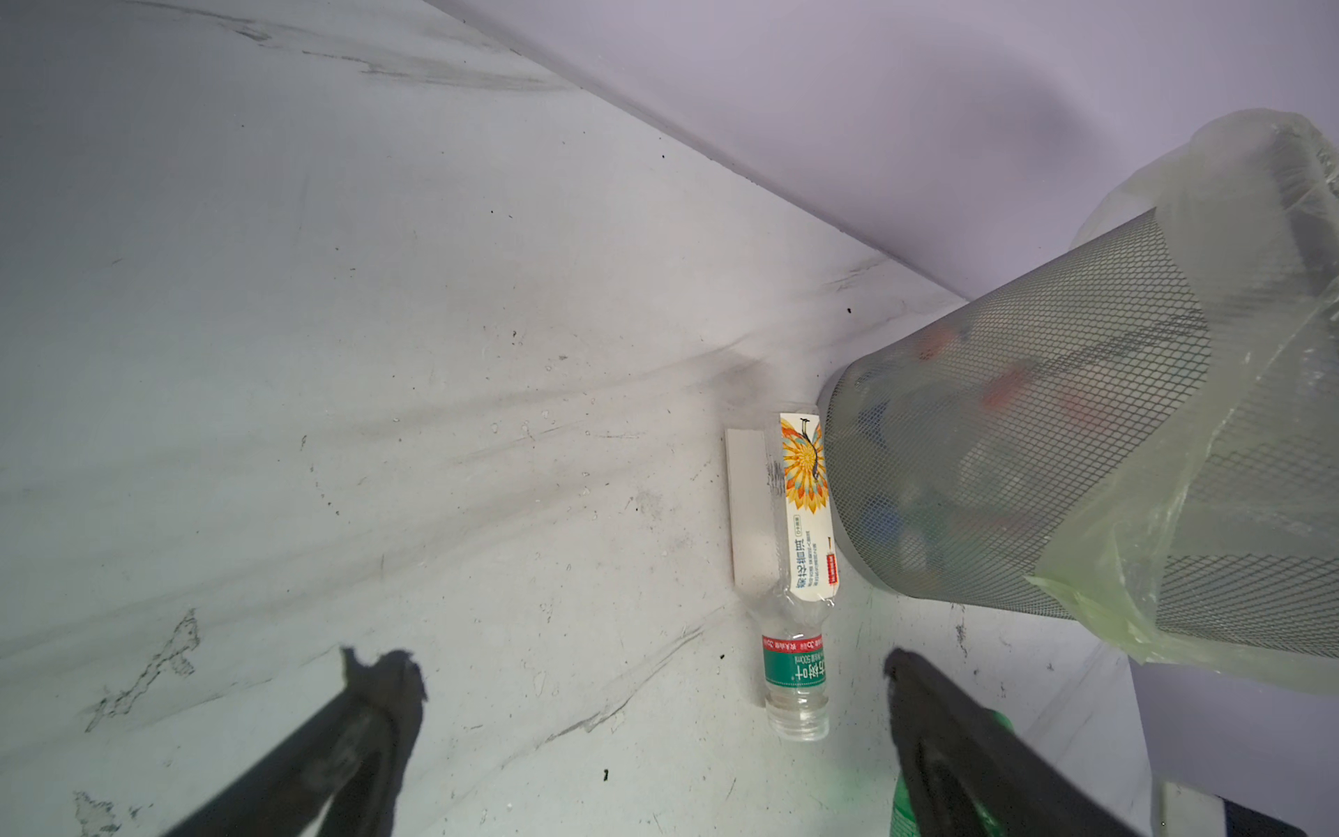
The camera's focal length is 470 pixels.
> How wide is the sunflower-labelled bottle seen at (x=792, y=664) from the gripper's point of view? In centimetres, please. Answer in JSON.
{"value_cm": 7.1}
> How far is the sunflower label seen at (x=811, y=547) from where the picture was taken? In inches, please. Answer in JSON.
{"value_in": 12.1}
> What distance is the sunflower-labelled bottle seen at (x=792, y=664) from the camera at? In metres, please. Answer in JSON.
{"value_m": 0.303}
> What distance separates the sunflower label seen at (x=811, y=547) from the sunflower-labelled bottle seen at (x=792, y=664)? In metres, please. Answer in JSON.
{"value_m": 0.071}
